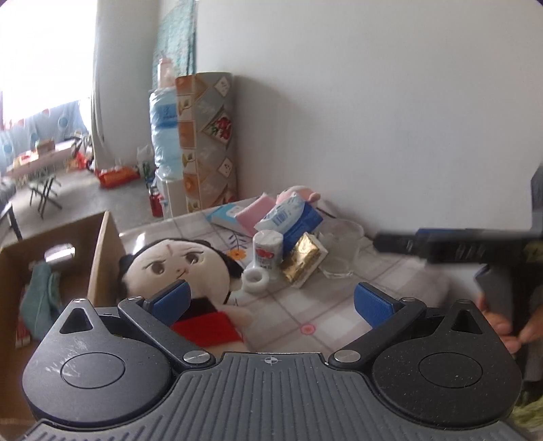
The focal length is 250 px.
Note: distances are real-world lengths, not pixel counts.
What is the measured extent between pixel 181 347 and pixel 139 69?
8.630 ft

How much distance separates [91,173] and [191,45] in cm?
214.4

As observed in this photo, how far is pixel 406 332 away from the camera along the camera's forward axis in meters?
0.07

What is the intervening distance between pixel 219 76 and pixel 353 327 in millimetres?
776

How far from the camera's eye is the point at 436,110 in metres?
0.32

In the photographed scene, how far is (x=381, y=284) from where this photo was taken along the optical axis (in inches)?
14.00

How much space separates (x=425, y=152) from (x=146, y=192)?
190.4cm

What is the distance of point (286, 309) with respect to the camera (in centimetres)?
33.9

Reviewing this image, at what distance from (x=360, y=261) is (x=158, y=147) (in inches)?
37.38

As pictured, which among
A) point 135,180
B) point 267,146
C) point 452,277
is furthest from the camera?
point 135,180

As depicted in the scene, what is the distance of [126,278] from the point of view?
0.851 feet

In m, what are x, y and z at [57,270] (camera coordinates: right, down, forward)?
(-0.425, 0.090, 0.359)

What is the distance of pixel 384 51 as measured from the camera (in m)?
0.35

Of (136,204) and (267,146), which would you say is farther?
(136,204)

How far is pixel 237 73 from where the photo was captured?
0.79 meters

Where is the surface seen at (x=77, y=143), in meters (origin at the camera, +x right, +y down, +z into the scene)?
(-2.366, -0.979, 2.274)

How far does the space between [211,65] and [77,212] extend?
149.7cm

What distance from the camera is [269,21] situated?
0.57 m

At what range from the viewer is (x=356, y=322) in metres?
0.30

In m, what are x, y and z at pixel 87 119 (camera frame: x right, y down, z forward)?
(-2.568, -1.456, 2.596)

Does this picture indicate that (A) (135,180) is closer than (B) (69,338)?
No

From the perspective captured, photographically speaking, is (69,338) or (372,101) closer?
(69,338)

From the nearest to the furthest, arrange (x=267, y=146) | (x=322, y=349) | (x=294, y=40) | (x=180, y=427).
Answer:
(x=180, y=427) → (x=322, y=349) → (x=294, y=40) → (x=267, y=146)
